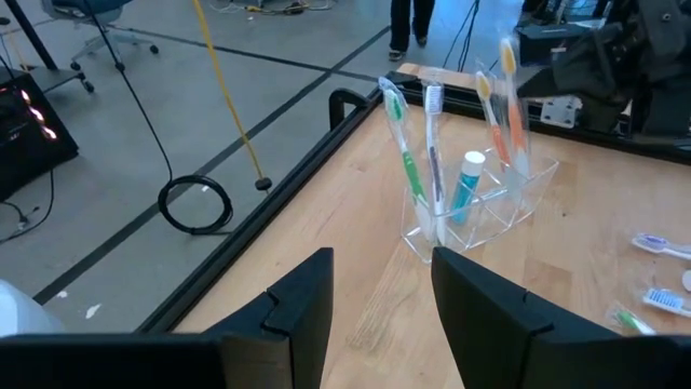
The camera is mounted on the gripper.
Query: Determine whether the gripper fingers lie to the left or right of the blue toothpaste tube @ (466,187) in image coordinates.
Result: left
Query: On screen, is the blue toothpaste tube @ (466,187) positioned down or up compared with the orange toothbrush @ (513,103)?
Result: down
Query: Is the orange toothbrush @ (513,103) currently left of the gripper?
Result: no
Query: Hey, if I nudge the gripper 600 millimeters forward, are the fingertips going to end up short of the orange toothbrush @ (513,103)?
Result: no
